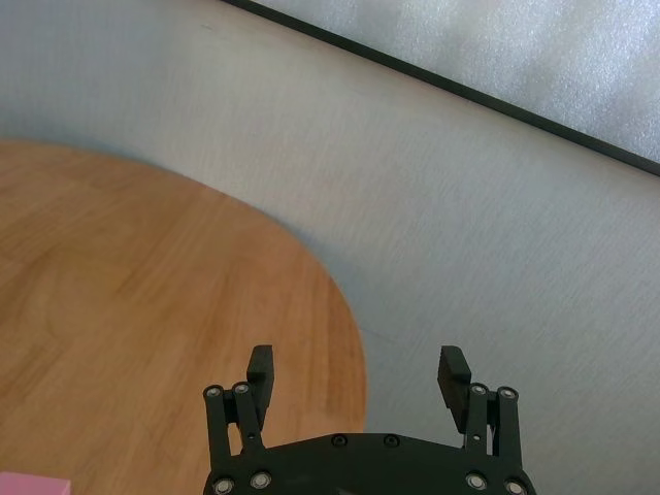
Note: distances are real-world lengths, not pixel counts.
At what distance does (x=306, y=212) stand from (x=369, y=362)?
0.262 metres

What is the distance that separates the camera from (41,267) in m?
0.349

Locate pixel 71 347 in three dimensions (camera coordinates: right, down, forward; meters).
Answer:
(-0.187, 0.071, 0.292)

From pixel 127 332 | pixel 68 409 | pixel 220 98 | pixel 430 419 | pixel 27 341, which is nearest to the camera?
pixel 68 409

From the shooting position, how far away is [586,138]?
43.4cm

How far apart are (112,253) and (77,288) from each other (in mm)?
62

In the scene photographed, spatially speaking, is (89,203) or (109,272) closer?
(109,272)

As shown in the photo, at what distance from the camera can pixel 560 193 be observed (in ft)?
1.572

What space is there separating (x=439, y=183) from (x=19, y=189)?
48.1 cm

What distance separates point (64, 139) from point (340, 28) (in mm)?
473

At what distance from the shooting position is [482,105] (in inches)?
18.21

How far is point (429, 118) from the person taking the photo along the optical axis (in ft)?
1.588

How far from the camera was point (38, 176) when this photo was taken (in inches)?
18.41

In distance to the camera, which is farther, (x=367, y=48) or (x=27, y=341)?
(x=367, y=48)

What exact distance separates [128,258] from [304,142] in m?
0.263

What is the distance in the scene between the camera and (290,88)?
1.684 ft

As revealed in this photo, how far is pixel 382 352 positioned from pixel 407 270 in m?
0.149

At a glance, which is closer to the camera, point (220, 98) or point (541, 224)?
point (541, 224)

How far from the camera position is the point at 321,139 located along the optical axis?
53.0 cm

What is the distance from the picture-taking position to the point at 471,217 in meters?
0.518

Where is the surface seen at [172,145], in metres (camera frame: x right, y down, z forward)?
(-0.229, -0.151, 0.590)

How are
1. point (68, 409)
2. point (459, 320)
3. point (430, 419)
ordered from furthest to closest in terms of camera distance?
point (430, 419) > point (459, 320) > point (68, 409)

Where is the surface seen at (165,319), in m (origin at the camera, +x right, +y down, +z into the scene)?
(-0.141, 0.059, 0.347)
